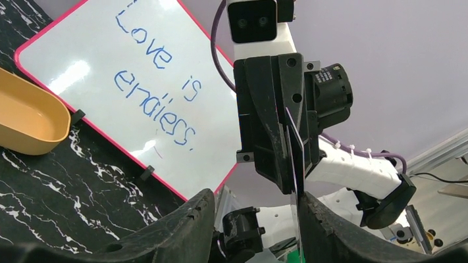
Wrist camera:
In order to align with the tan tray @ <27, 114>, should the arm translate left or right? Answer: left
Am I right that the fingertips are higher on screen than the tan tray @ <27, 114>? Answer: no
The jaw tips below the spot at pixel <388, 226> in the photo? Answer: no
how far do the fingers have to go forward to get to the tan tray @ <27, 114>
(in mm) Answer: around 240 millimetres
